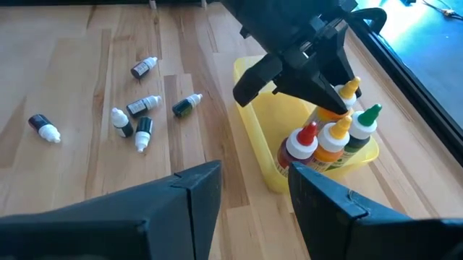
Operator: Would a coin placed midway between the white-capped bottle at <119, 119> and the small red bottle at <298, 147> be on the right of the small red bottle at <298, 147> in the photo?
1) yes 2) no
Robot: 2
Operator: To slide the white-capped bottle at <119, 119> away from the small red bottle at <298, 147>, which way do I push it, left or right, from the camera's view?
1) right 2) left
Robot: 2
Operator: Where should a text box go to avoid covering the orange bottle at <333, 136>, left or right?
1) right 2) left
Robot: 2
